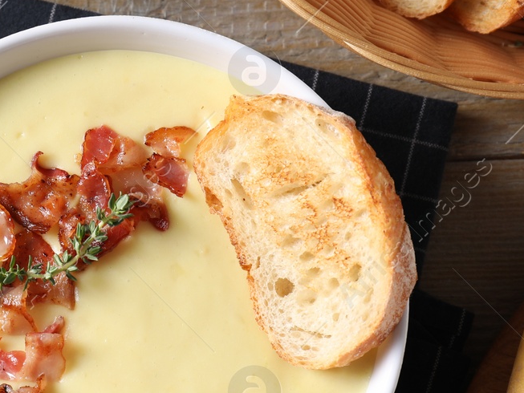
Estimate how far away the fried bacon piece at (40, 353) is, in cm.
66.5
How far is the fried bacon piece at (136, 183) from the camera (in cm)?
67.5
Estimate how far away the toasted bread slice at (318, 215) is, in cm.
66.6
